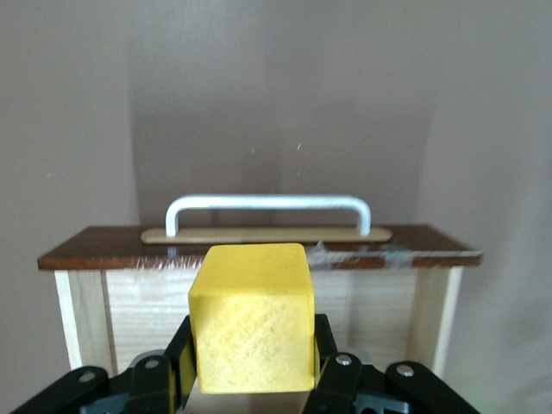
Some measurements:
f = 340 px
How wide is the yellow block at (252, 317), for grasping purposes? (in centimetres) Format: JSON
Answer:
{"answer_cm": 4.9}
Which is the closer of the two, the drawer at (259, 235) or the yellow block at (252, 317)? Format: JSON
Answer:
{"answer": "yellow block"}
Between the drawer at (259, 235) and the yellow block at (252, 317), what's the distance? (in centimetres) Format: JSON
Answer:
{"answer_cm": 14.1}
